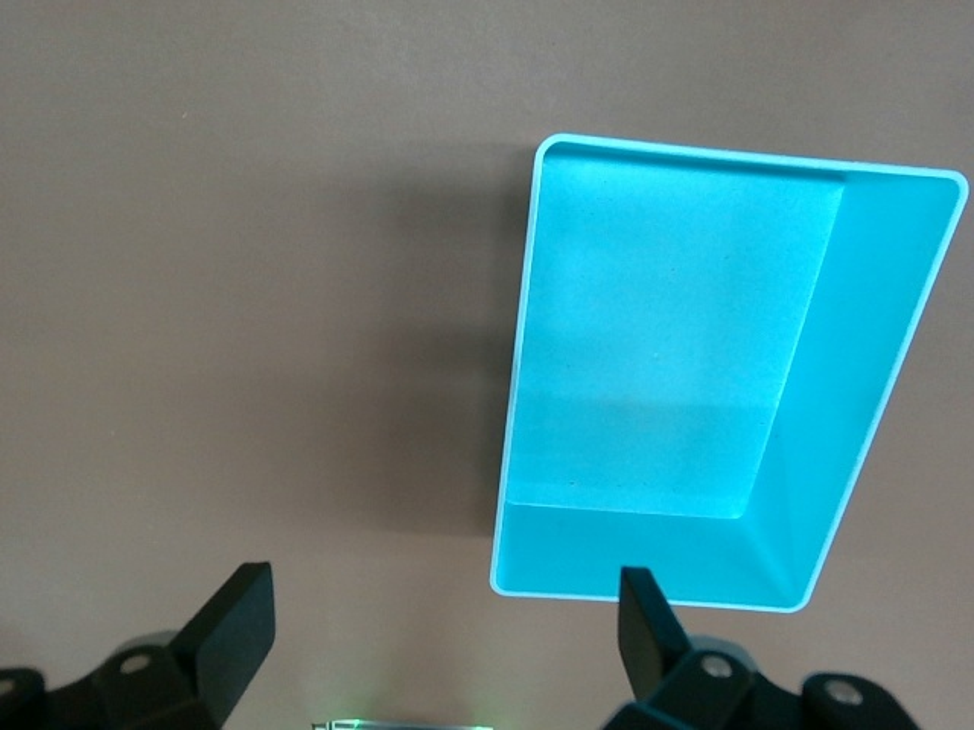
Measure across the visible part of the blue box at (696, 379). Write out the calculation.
True span ~ 25.6 cm
Edges: (515, 360), (887, 399)
Span in the image = sqrt((887 - 515)**2 + (399 - 360)**2) = 374 px
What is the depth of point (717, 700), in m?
0.096
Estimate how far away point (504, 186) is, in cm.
42.1
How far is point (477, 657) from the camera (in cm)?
59.9
